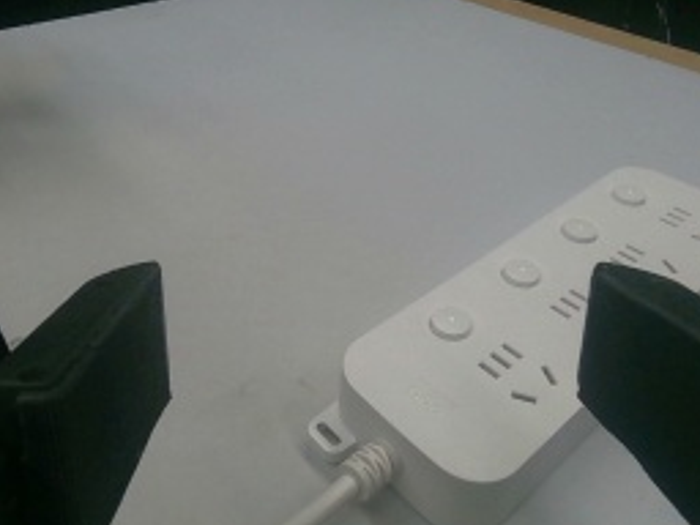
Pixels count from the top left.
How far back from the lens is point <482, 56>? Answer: 49 cm.
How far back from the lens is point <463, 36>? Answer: 53 cm.
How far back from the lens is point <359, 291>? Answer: 27 cm.
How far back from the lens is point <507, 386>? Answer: 19 cm.
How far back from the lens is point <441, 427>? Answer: 18 cm.
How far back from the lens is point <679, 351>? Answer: 8 cm.
